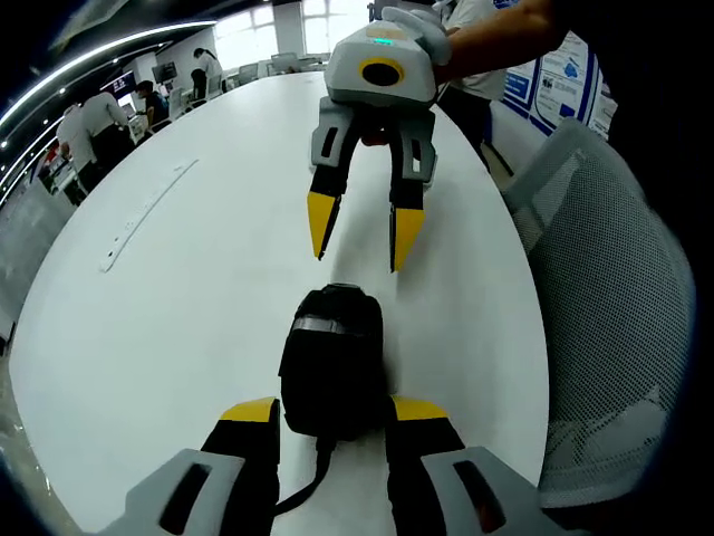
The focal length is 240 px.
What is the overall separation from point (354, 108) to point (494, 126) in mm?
2636

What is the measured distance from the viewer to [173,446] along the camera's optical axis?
129 millimetres

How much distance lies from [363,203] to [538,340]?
0.25m

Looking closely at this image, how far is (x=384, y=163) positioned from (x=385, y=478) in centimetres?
38.4

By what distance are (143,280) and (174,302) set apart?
8.1cm

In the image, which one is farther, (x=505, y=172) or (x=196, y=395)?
(x=505, y=172)

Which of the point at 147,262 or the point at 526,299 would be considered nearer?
the point at 526,299

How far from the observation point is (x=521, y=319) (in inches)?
7.33

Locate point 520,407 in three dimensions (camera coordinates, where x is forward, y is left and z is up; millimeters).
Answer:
(143, -155, -109)

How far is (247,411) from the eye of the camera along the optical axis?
86 millimetres

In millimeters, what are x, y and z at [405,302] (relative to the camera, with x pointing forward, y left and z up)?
(202, -54, -16)

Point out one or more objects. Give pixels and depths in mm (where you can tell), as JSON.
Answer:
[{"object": "case", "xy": [333, 352], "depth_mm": 90}, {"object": "grey mesh chair", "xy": [625, 314]}]

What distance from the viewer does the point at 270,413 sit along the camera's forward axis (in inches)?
3.45

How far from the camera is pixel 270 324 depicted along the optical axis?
0.635 ft

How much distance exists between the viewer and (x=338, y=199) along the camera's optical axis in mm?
171

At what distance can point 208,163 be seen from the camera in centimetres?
36.9

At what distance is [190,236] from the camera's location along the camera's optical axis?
0.845ft

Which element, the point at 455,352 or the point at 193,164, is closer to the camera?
the point at 455,352
